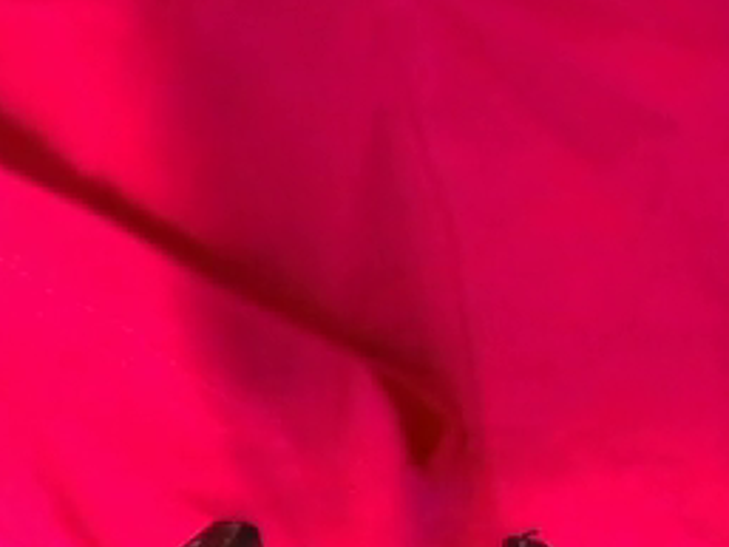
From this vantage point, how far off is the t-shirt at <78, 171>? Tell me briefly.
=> The t-shirt at <78, 171> is at a depth of 0.18 meters.
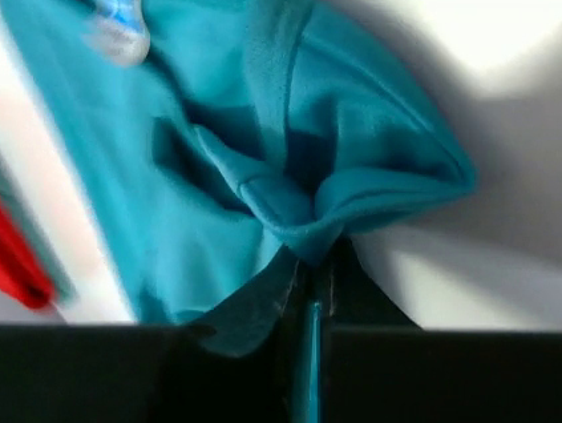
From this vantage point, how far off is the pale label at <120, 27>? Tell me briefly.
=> The pale label at <120, 27> is at a depth of 0.18 meters.
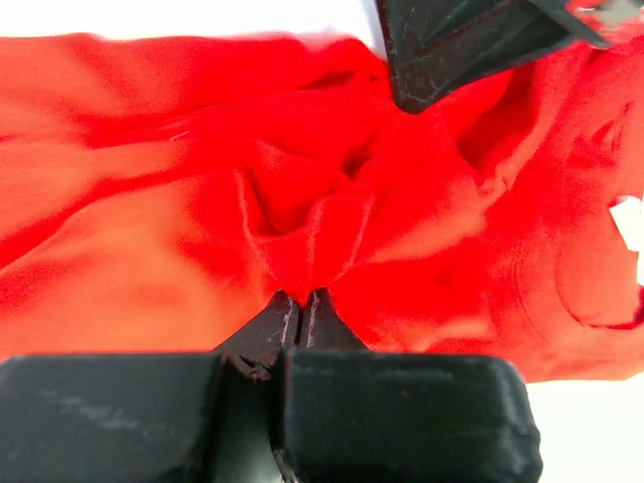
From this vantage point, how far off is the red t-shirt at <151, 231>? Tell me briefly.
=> The red t-shirt at <151, 231> is at a depth of 0.18 meters.
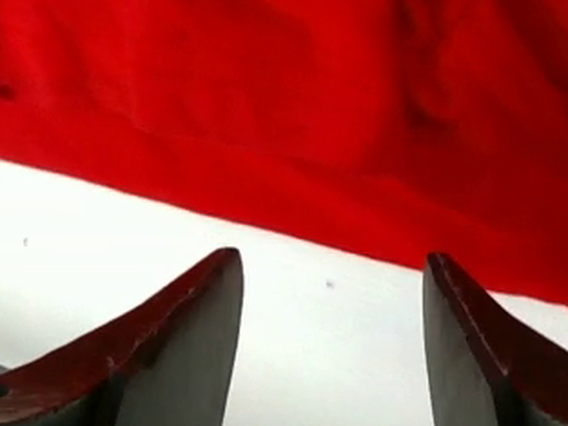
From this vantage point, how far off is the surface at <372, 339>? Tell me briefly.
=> The surface at <372, 339> is at a depth of 0.24 meters.
